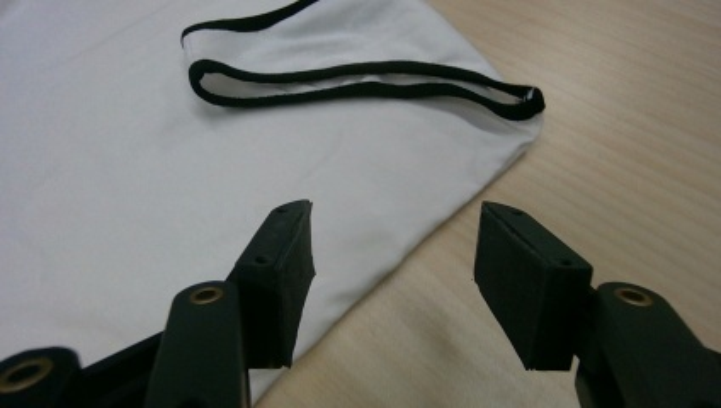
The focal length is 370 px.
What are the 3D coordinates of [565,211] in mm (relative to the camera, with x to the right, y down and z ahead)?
(90, 3, 161)

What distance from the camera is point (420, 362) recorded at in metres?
0.131

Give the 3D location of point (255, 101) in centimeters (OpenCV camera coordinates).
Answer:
(-5.4, -5.4, 19.3)

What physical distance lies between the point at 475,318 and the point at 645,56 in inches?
7.58

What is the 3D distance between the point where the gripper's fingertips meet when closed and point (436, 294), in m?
0.047

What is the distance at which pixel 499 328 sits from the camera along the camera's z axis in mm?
136

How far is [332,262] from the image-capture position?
0.150 metres

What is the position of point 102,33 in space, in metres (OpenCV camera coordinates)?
(-0.163, -0.108, 0.232)

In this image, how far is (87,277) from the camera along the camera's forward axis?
0.149 meters

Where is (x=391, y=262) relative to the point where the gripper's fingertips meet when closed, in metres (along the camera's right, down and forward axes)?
(0.004, 0.017, 0.038)

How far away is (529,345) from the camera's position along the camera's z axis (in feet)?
0.249

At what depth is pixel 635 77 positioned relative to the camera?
20.4 centimetres

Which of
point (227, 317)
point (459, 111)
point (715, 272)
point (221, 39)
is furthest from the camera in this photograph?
point (221, 39)

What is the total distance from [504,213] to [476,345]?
0.212 feet

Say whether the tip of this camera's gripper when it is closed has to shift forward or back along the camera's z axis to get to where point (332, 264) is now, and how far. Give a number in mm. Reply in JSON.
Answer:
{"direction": "forward", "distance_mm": 38}

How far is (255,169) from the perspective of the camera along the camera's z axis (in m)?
0.176

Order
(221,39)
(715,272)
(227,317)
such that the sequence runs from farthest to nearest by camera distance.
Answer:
(221,39), (715,272), (227,317)

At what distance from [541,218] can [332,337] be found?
0.333ft

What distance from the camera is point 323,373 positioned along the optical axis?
0.130 m

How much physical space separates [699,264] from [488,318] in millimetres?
91

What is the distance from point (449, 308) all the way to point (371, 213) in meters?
0.051

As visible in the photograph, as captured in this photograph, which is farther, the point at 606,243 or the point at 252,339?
the point at 606,243

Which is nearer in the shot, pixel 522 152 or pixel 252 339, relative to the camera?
pixel 252 339

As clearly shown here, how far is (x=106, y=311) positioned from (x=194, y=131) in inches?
3.66

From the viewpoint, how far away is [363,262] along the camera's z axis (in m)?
0.150

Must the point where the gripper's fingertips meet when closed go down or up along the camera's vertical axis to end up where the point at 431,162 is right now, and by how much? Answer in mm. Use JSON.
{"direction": "up", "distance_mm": 26}

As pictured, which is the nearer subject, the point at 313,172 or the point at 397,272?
the point at 397,272
